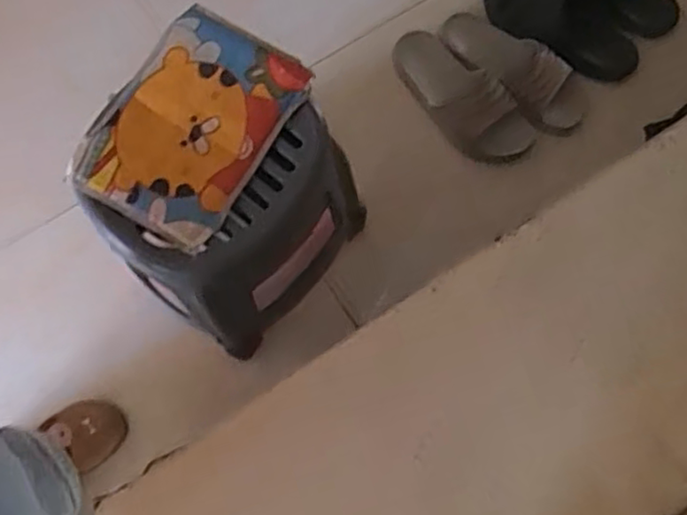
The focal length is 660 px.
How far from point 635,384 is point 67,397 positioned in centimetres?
80.5

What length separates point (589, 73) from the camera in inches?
45.18

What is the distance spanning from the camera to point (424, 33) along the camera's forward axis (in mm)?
1140

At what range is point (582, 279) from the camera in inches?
24.42

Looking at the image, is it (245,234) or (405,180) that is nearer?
(245,234)

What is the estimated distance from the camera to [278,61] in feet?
2.363

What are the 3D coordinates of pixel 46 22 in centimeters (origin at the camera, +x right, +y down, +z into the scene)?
(-62.7, -49.6, 137.9)

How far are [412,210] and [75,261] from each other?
55.6 centimetres

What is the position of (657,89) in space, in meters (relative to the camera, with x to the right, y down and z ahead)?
(0.555, -0.297, 1.164)

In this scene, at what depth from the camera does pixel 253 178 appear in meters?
0.706

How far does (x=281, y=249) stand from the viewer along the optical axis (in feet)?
2.510

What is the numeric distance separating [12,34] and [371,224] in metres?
0.885

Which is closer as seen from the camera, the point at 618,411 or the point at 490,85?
the point at 618,411

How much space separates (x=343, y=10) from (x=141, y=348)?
673 mm

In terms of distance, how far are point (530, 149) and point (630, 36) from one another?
279 millimetres

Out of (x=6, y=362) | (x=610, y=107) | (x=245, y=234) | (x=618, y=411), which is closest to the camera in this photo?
(x=618, y=411)

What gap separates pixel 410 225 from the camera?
1132 millimetres

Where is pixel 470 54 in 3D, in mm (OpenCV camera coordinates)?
(212, -339, 1097)

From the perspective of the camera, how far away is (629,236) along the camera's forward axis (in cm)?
62.9

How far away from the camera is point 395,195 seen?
1.121 metres

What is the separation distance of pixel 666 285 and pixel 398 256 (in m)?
0.560

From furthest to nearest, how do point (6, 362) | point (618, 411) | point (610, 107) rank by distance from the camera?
1. point (610, 107)
2. point (6, 362)
3. point (618, 411)

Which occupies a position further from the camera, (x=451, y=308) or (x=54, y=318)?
(x=54, y=318)
